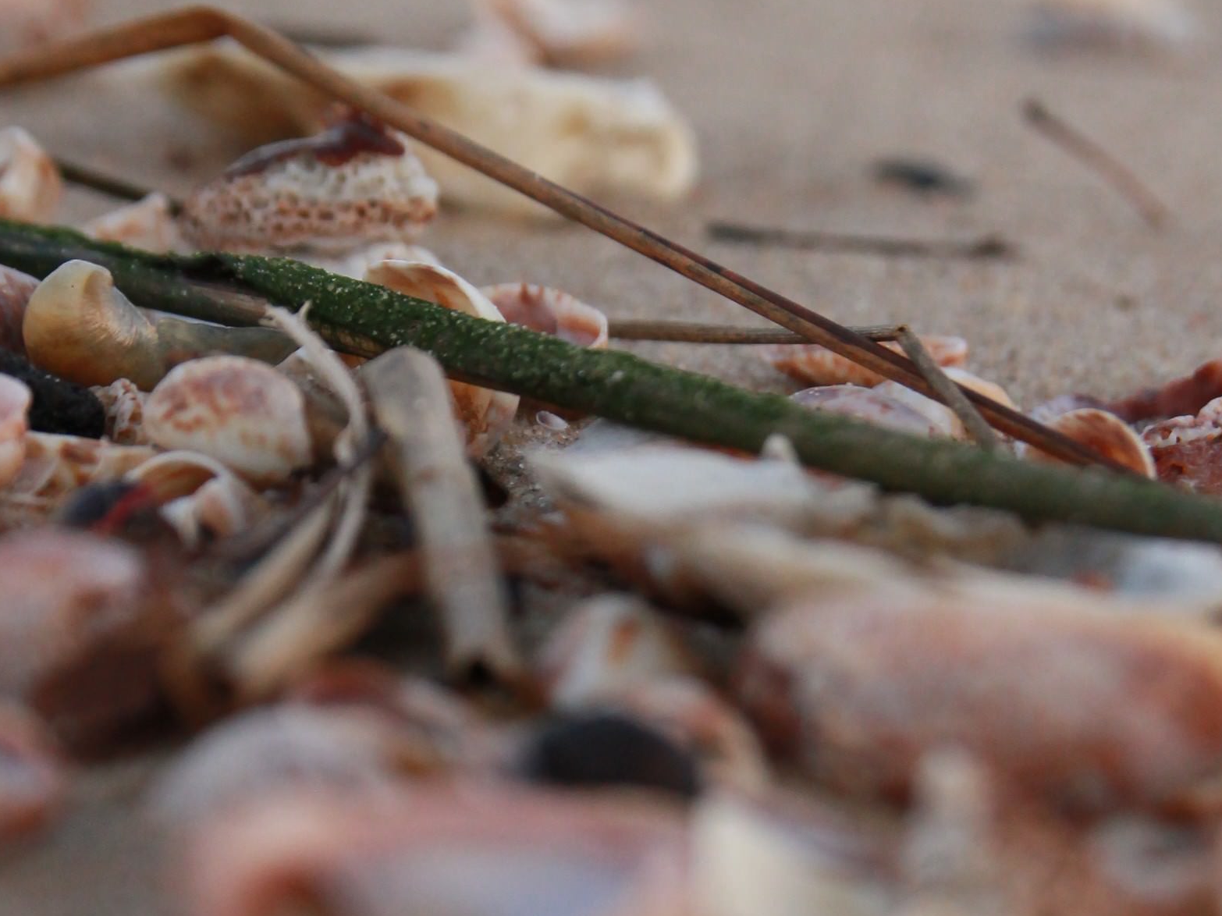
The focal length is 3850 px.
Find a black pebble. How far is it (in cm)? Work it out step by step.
Location: (607, 752)
Edges: (526, 744), (699, 768)
Apparent size = sqrt((699 - 526)^2 + (768 - 744)^2) = 175 px
Physical size: about 1.1 cm
Depth = focal length * physical size / apparent size = 3850 * 1.1 / 175 = 24.2 cm
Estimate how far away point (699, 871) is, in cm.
22.5
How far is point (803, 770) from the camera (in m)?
0.25
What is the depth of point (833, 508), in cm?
27.0
